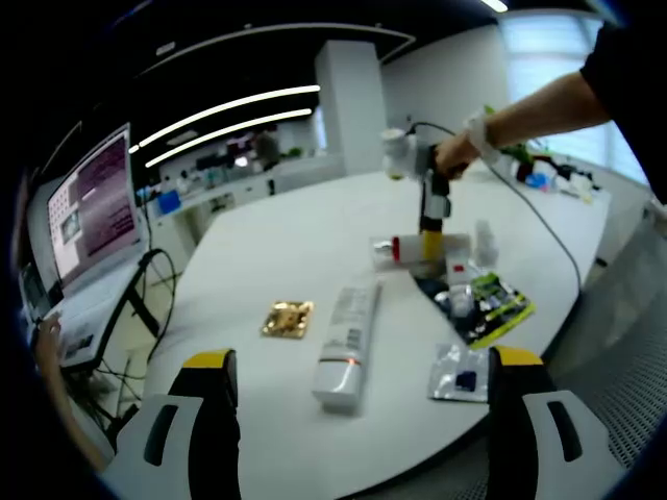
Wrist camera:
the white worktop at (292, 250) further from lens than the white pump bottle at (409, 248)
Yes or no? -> Yes.
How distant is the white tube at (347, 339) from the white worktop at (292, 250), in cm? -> I'd say 29.8 cm.
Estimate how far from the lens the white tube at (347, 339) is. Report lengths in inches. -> I'd say 8.1 in.
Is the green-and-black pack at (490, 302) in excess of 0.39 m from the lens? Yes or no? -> No.
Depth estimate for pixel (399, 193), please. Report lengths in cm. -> Around 74.5 cm.
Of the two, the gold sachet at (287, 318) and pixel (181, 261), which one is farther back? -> Pixel (181, 261), I'd say.
